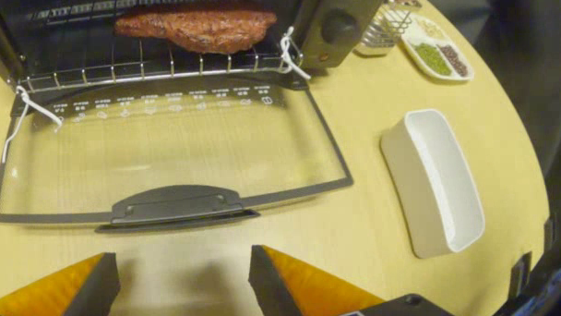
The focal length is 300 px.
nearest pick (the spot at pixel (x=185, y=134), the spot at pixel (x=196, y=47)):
The spot at pixel (x=196, y=47).
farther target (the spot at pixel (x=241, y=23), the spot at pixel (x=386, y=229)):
The spot at pixel (x=386, y=229).
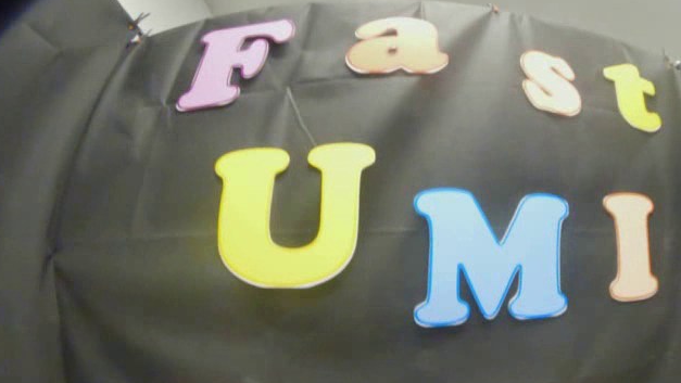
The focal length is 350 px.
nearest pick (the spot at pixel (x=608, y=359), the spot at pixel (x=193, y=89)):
The spot at pixel (x=608, y=359).
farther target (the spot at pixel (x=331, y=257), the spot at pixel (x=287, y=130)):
The spot at pixel (x=287, y=130).
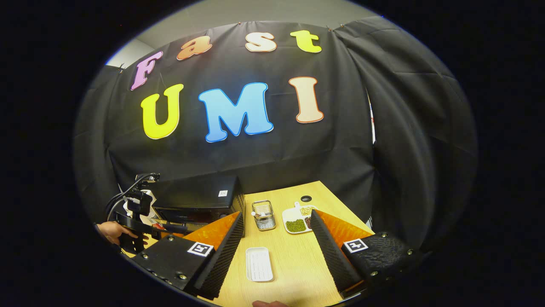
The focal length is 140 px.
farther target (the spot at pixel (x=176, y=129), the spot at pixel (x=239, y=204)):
The spot at pixel (x=176, y=129).
